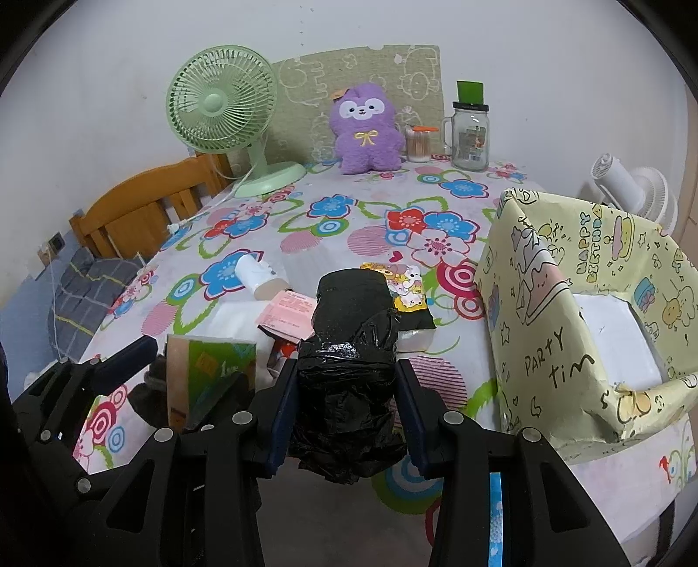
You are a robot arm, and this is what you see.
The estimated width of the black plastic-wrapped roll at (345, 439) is 40 millimetres.
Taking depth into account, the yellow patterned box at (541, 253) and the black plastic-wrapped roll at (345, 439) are 119 millimetres apart.
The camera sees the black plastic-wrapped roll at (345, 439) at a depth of 100 millimetres.
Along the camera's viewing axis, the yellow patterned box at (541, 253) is 97 millimetres out.
